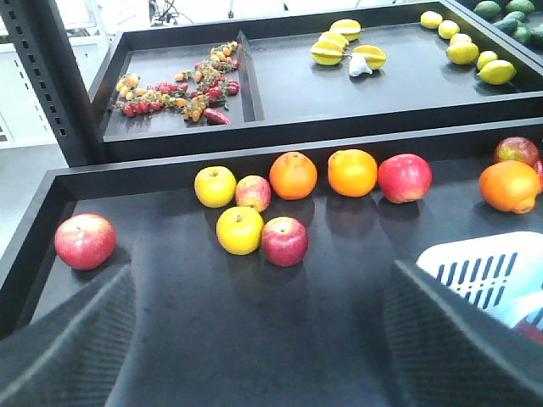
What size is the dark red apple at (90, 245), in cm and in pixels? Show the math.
Real span ≈ 9.0 cm
Edge pixels: (65, 220), (104, 260)
Span in the image = √((104 - 65)² + (260 - 220)²) = 56 px
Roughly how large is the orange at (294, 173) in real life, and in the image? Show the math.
Real span ≈ 8.9 cm
Edge pixels: (276, 193), (309, 159)
Span in the image = √((309 - 276)² + (193 - 159)²) = 47 px
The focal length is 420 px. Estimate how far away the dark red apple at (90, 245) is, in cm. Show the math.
Depth = focal length × real span / span in the image = 420 × 9.0 / 56 = 67.5 cm
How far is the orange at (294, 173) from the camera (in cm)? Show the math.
Depth = focal length × real span / span in the image = 420 × 8.9 / 47 = 79.5 cm
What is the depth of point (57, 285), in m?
0.679
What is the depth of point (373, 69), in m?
1.202
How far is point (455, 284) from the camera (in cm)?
54.8
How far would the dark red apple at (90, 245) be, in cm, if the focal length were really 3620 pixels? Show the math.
Depth = focal length × real span / span in the image = 3620 × 9.0 / 56 = 581.8 cm
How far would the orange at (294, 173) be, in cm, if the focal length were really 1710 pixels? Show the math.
Depth = focal length × real span / span in the image = 1710 × 8.9 / 47 = 323.8 cm
